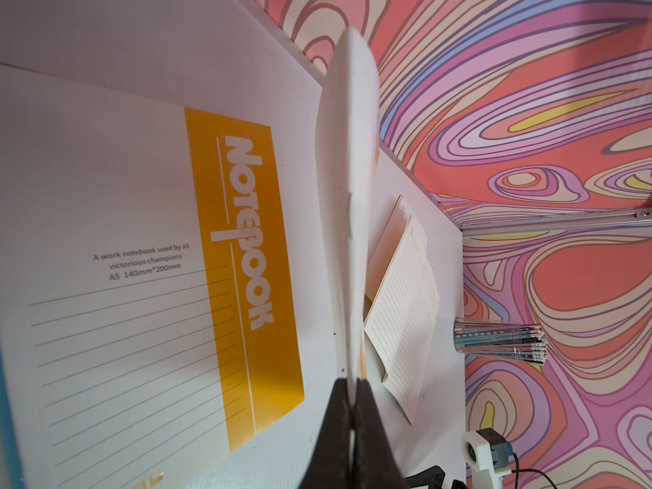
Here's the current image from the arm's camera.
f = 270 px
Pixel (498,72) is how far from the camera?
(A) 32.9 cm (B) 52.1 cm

(A) 32.9 cm

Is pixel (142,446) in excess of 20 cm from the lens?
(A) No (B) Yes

(A) No

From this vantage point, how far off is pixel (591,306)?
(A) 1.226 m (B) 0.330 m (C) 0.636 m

(C) 0.636 m

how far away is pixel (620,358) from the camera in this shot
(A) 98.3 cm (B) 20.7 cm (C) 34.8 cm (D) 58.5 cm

(D) 58.5 cm

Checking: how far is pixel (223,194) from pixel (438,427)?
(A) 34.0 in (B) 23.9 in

(B) 23.9 in

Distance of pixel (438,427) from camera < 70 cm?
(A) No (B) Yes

(B) Yes

